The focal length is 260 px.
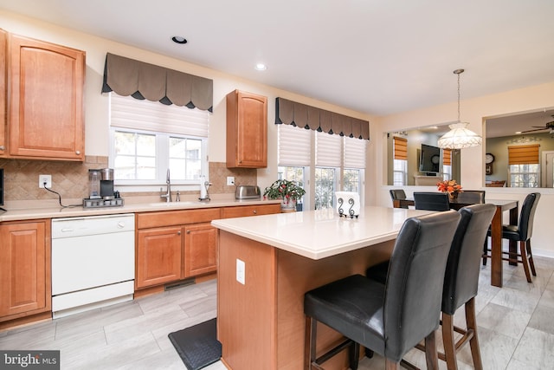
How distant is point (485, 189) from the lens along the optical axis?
4.48 m

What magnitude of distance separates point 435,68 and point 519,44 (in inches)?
31.7

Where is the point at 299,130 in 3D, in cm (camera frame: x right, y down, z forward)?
(40, -96, 462)

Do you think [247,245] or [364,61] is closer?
[247,245]

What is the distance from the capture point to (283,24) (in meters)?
2.50

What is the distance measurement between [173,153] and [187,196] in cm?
57

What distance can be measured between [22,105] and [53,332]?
1835 millimetres

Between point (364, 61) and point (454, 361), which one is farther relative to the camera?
point (364, 61)

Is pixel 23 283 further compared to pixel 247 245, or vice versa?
pixel 23 283

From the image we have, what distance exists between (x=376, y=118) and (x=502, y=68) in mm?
2686

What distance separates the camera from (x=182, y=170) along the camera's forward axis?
3.40 m

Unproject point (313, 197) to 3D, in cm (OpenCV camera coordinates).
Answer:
(67, 24, 482)

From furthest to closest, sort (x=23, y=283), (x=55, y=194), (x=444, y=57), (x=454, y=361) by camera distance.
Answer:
(x=444, y=57) > (x=55, y=194) > (x=23, y=283) > (x=454, y=361)

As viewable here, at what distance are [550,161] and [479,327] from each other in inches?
317

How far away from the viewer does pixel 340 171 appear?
5289 mm

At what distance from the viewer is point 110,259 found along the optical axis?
236cm

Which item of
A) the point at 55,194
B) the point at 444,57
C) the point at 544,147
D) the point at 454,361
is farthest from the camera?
the point at 544,147

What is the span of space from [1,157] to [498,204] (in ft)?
15.8

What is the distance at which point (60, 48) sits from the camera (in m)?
2.31

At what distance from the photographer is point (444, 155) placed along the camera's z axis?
303 inches

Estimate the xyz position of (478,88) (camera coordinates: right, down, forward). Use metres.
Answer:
(3.14, -1.50, 4.10)

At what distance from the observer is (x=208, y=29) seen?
2.58 metres

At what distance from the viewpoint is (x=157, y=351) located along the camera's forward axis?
5.87ft
